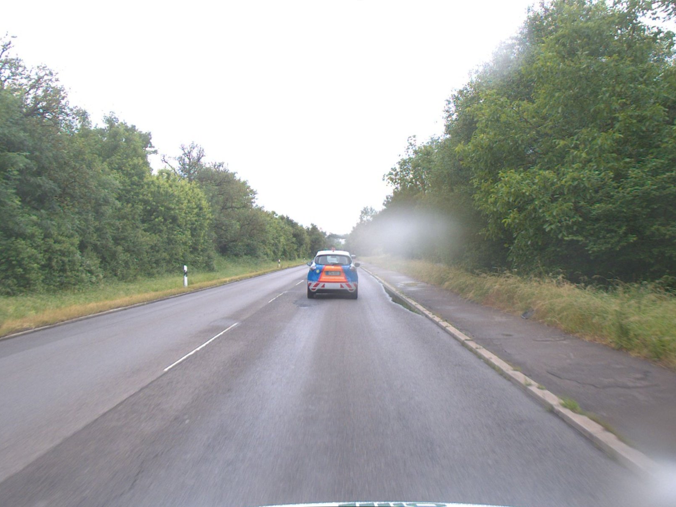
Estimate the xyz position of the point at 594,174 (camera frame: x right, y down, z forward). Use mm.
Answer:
(5643, -1660, 14830)

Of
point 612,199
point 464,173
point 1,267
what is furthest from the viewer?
point 464,173

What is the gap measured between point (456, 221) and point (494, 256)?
3.15 m

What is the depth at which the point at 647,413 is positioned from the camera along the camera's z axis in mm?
6003

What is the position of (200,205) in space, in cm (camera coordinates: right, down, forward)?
(-966, -326, 4837)

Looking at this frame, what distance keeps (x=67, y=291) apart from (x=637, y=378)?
22.4m

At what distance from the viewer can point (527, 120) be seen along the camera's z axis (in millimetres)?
19298

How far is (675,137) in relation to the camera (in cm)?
1650

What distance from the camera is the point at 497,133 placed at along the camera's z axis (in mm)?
19171

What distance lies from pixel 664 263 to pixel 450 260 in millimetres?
13117

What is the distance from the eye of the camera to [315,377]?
26.8 feet

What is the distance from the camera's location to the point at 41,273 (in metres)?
23.7

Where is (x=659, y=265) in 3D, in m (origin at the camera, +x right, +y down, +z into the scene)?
(7.27, 0.26, 15.23)

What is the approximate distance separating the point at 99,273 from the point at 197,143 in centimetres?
3261

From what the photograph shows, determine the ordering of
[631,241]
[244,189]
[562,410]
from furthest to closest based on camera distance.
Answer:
[244,189] > [631,241] > [562,410]

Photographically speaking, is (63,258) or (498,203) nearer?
(498,203)

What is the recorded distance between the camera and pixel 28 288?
23.3 meters

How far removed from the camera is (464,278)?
75.2ft

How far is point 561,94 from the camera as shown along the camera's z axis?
1776 centimetres

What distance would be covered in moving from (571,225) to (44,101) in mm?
19389

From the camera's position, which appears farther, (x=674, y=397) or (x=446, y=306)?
(x=446, y=306)

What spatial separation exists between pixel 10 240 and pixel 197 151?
131 feet

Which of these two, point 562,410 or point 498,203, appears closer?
point 562,410
